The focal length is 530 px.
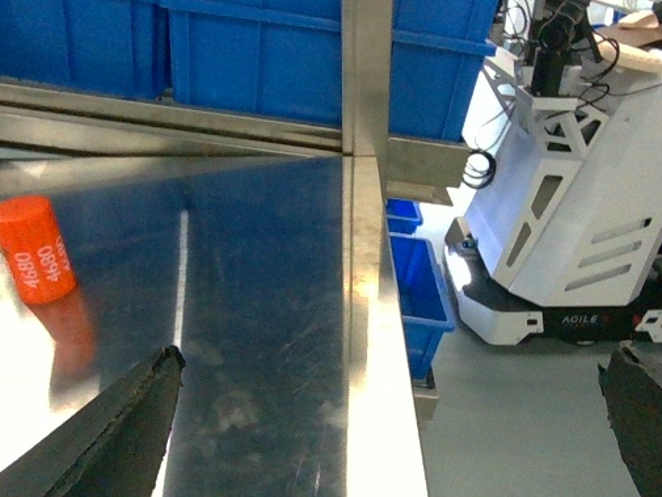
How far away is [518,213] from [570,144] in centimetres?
22.9

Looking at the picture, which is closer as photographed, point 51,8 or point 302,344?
point 302,344

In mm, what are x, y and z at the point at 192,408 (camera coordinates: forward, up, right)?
(361, -109, -95)

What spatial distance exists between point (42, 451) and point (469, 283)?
1.59 meters

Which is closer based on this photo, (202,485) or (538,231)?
(202,485)

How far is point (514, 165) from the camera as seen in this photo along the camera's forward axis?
4.922 ft

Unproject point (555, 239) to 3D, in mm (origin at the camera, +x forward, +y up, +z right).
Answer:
(1422, 25, 612)

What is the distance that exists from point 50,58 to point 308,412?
0.76m

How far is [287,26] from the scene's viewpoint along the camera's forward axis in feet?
2.43

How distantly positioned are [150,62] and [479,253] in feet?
4.03

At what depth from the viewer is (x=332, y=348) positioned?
16.18 inches

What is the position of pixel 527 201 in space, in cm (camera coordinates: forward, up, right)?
(142.5, 12.9, 53.7)

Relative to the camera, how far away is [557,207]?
55.50 inches

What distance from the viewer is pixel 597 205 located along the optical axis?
1335 mm

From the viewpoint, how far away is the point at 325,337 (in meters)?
0.42

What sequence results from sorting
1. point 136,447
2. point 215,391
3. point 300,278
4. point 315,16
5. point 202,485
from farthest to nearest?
point 315,16 → point 300,278 → point 215,391 → point 202,485 → point 136,447

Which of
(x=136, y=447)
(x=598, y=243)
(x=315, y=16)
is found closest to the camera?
(x=136, y=447)

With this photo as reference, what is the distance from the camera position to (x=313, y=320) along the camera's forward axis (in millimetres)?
441

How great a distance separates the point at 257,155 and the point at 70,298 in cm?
37.2

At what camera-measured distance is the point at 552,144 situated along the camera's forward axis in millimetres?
1352

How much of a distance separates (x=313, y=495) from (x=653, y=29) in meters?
1.58

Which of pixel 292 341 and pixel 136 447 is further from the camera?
pixel 292 341

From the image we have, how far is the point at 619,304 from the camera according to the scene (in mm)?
1472
